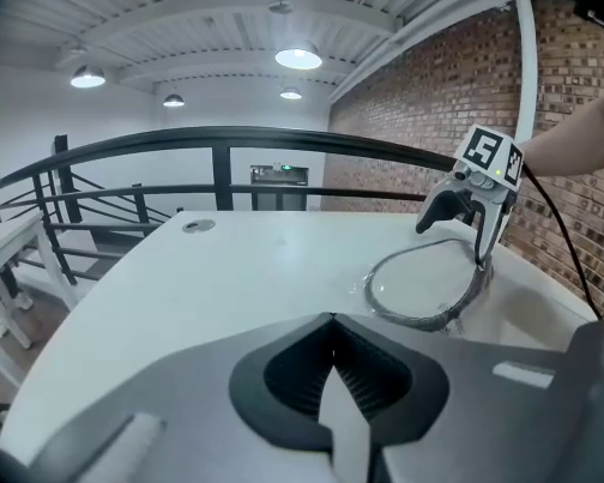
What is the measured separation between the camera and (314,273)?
9.36 inches

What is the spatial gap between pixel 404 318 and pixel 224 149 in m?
0.720

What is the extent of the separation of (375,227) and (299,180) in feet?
18.163

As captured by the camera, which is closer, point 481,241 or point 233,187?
point 481,241

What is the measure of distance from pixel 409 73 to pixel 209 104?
4.958 meters

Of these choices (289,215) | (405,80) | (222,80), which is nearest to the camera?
(289,215)

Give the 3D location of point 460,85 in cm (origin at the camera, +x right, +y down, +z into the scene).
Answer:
(122.1, -123.1, 77.9)

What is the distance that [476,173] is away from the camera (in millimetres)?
178

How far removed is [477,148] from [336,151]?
1.759ft

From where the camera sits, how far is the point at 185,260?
0.248m

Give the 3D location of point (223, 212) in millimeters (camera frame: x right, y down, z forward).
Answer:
(-187, -66, 415)

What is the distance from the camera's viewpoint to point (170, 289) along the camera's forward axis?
0.196 m

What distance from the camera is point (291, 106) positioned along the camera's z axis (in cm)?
431.3

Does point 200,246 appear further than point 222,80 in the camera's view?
No

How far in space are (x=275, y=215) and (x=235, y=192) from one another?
0.372 metres

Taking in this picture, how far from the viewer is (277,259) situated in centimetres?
26.5

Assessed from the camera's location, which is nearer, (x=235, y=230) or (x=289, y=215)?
(x=235, y=230)

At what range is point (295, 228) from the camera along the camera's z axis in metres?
0.358

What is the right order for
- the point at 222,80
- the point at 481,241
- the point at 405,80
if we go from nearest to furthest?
the point at 481,241 → the point at 405,80 → the point at 222,80

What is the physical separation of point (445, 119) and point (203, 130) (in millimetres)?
1759

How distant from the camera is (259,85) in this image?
12.821ft

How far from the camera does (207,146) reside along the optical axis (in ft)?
1.908

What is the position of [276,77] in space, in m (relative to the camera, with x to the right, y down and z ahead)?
(-0.863, -4.445, 3.829)
